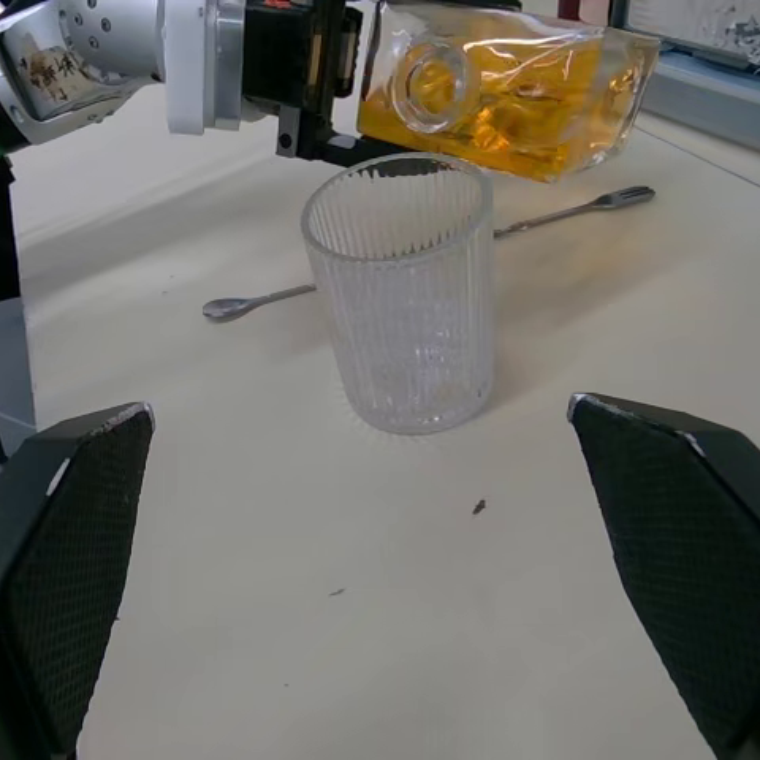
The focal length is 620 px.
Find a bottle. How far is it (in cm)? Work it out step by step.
Position in the image: (531, 95)
Edges: (368, 63), (633, 116)
Apparent span = sqrt((633 - 368)**2 + (116 - 63)**2) = 270 px
Physical span ~ 10.8 cm
Depth = focal length * physical span / apparent span = 620 * 10.8 / 270 = 24.8 cm
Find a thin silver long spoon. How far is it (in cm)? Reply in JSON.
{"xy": [225, 309], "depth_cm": 34.3}
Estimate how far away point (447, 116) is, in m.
0.244
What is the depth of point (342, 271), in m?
0.216
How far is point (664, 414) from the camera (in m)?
0.086
